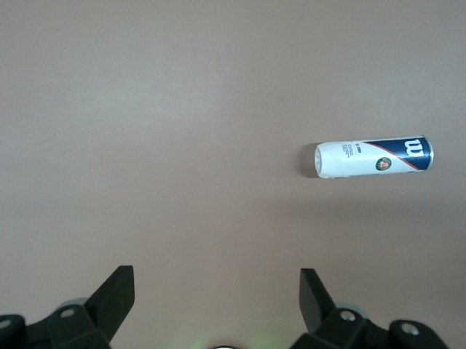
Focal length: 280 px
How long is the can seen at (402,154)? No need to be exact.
A ruler laid along the can seen at (402,154) would read about 22 cm.
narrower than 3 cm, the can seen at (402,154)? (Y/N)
N
